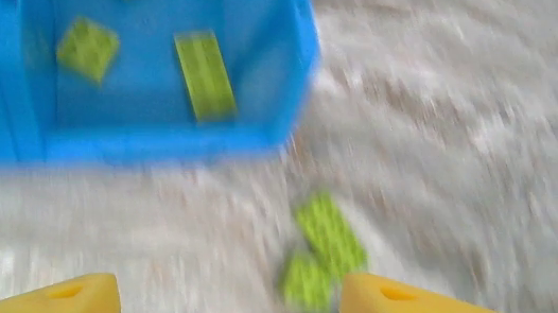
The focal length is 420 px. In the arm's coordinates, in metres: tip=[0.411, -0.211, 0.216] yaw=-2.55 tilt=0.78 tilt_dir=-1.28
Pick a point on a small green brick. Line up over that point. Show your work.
Small green brick: pixel (208, 83)
Going straight down, the gripper lands at: (147, 274)
Error right in the picture ≈ 0.035 m
Error up in the picture ≈ 0.132 m
Picture right, in the arm's axes = (cos(yaw), sin(yaw)) = (cos(-2.55), sin(-2.55)) = (-0.830, -0.558)
Picture up, in the arm's axes = (-sin(yaw), cos(yaw)) = (0.558, -0.830)
Move = error right × picture right + error up × picture up = 0.035 × (-0.830, -0.558) + 0.132 × (0.558, -0.830) = (0.045, -0.129) m
New position = tip + move = (0.411, -0.211) + (0.045, -0.129) = (0.456, -0.340) m
Distance to move = √(0.045² + (-0.129)²) = 0.137 m
Already lined up (within 0.02 m)? 0.137 ≥ 0.02, so no
